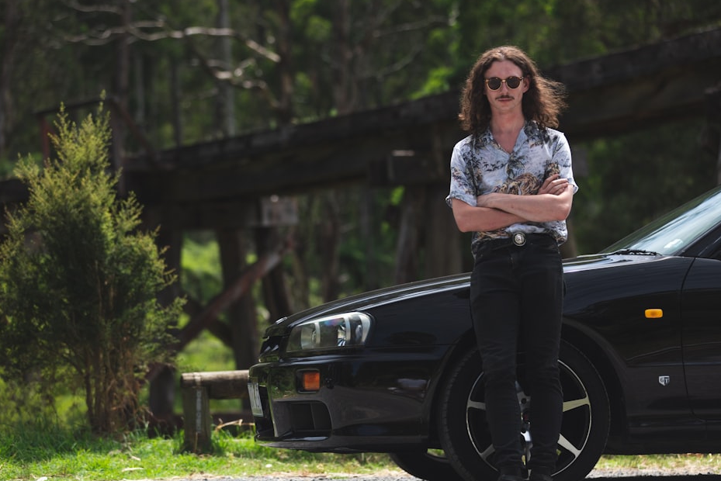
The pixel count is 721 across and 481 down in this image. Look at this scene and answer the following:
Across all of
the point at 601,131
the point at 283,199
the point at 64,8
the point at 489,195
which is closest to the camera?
the point at 489,195

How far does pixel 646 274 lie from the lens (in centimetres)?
825

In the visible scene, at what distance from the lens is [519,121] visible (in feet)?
26.0

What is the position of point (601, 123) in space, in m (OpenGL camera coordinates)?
(1.99, 0.97, -16.79)

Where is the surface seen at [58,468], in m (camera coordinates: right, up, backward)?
(-1.54, -1.17, -10.40)

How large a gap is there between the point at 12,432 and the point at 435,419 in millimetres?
4519

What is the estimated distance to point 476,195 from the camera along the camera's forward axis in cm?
786

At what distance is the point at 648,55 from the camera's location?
15.5 m

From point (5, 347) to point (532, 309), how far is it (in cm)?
545

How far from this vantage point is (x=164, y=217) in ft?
70.8

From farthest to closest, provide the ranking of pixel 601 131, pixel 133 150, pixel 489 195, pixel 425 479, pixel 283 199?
pixel 133 150, pixel 283 199, pixel 601 131, pixel 425 479, pixel 489 195

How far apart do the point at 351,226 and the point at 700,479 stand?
4727cm

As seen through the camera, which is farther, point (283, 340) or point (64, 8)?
point (64, 8)

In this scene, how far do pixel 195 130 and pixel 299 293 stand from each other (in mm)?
27828

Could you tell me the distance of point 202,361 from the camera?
48.7 m

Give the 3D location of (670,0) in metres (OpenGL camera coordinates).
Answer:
(4.06, 3.14, -26.57)

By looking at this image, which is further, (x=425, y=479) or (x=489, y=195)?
(x=425, y=479)

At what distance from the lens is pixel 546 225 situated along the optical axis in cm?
763

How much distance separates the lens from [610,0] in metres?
31.7

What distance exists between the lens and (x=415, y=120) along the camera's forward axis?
57.0ft

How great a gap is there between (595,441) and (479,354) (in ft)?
1.88

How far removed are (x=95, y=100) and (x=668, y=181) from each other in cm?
1859

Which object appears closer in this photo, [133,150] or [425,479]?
[425,479]
